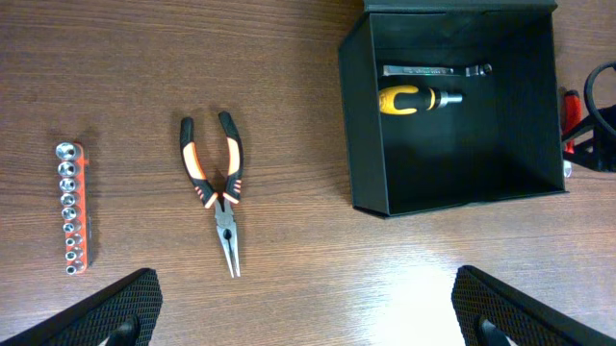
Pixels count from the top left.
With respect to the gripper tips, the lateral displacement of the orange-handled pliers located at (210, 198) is 9.5 cm to the left.
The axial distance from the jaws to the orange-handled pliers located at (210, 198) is 18.9 cm.
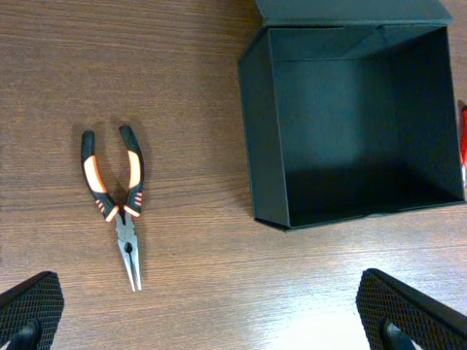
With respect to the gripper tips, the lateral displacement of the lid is 6.2 cm to the right.
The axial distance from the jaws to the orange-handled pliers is 19.1 cm.
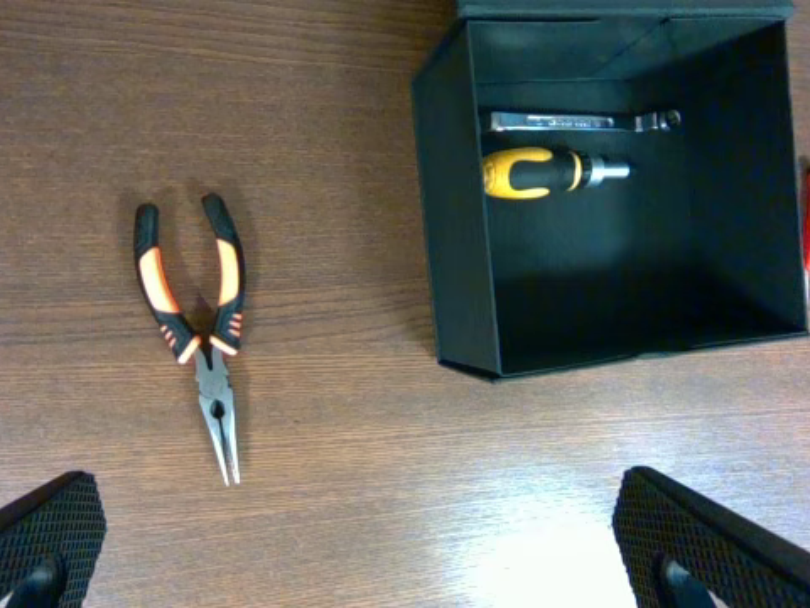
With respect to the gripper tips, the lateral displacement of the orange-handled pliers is 9.8 cm to the left.
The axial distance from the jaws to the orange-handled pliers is 19.1 cm.
